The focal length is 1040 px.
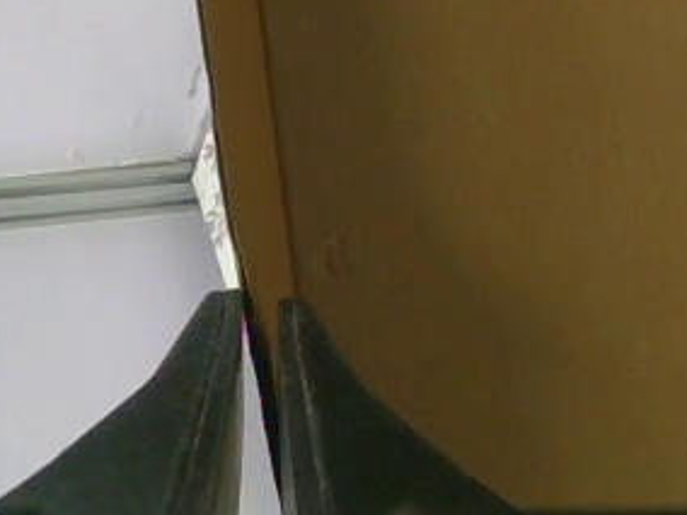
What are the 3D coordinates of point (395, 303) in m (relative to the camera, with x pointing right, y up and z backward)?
(0.010, -0.009, -0.210)

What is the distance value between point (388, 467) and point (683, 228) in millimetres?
165

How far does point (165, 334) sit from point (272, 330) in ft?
2.200

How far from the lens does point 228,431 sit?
0.093 meters

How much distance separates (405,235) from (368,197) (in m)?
0.011

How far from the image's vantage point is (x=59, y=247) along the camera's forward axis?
80.4 centimetres

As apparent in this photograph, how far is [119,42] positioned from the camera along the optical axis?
0.712 meters

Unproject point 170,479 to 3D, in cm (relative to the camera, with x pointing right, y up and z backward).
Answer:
(-1.4, -1.7, -8.1)

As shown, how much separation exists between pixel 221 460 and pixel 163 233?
0.770 m

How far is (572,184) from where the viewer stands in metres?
0.226

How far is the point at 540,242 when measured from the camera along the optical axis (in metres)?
0.223

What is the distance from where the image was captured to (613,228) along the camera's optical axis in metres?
0.228

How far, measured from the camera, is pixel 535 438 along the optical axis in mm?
220

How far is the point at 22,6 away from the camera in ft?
2.139

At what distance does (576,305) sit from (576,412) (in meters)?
0.022

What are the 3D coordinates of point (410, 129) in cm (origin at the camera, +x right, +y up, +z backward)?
(1.3, 2.7, -21.5)

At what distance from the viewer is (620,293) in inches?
8.95
